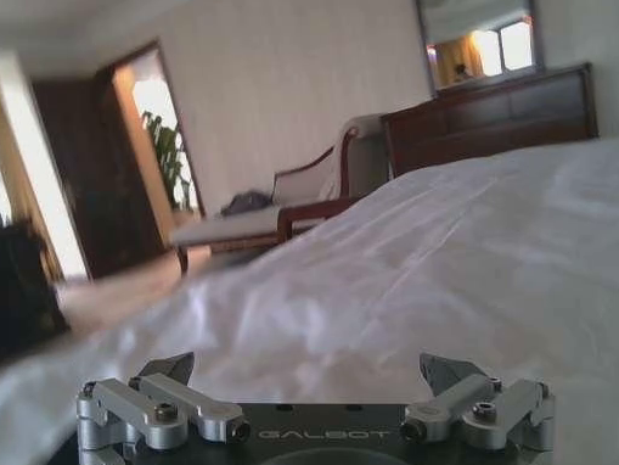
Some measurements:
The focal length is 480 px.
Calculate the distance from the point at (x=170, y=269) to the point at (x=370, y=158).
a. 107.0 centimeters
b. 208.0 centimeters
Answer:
b
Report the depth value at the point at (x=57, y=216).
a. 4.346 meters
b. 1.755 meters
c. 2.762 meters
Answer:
a
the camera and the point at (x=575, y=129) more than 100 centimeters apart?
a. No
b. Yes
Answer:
b
